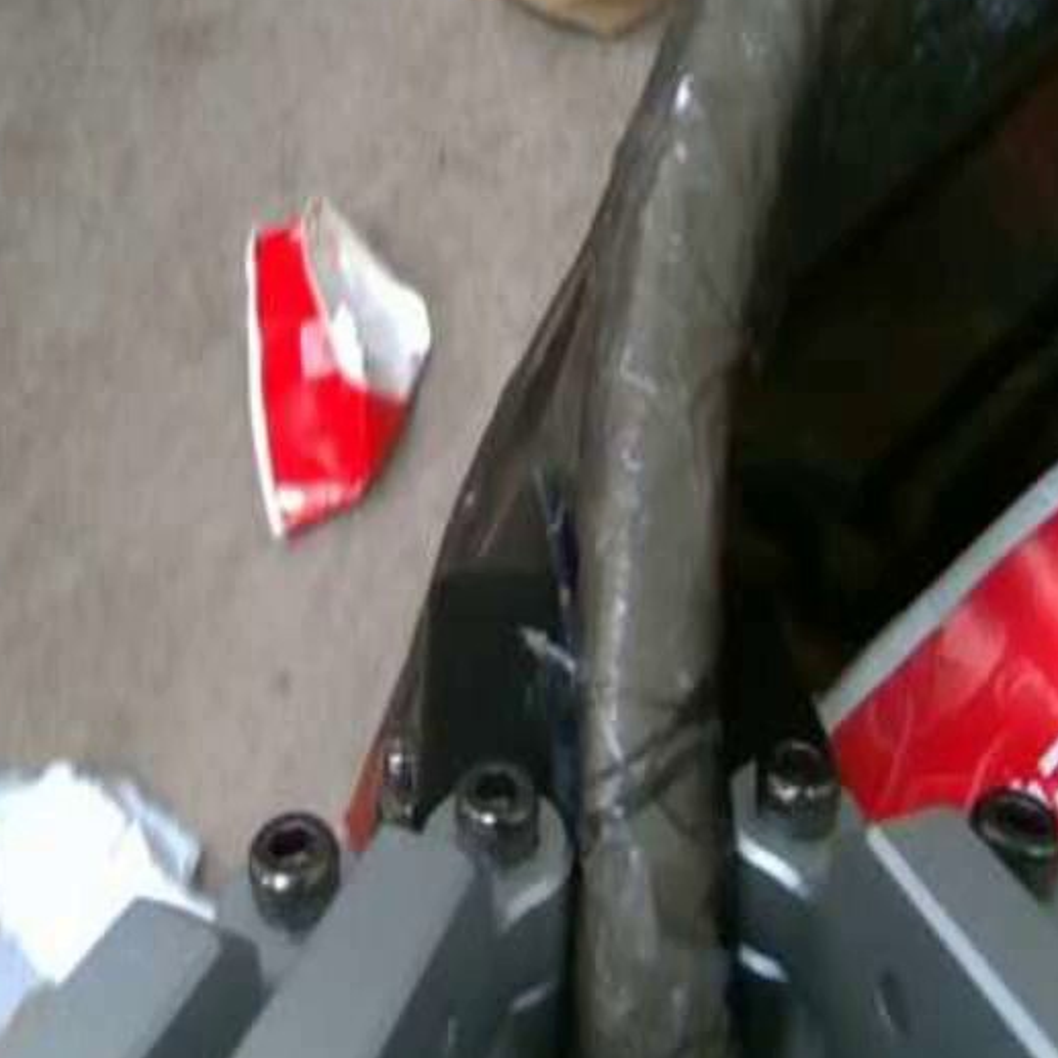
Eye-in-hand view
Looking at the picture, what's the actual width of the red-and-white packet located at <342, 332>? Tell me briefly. The width across the red-and-white packet located at <342, 332> works out to 10.1 centimeters.
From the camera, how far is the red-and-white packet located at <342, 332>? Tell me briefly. The depth of the red-and-white packet located at <342, 332> is 55.3 centimeters.
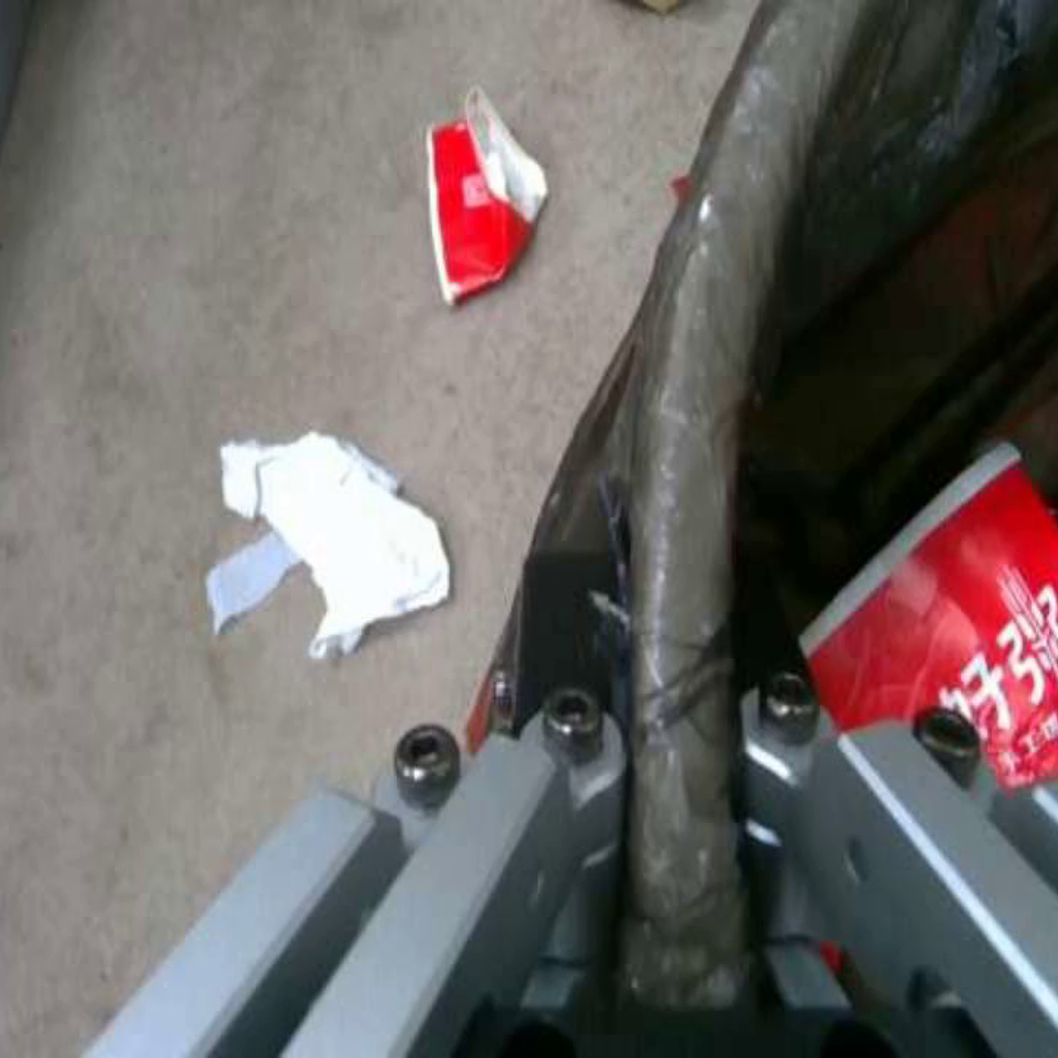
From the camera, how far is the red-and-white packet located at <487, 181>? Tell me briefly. The depth of the red-and-white packet located at <487, 181> is 62.4 centimeters.
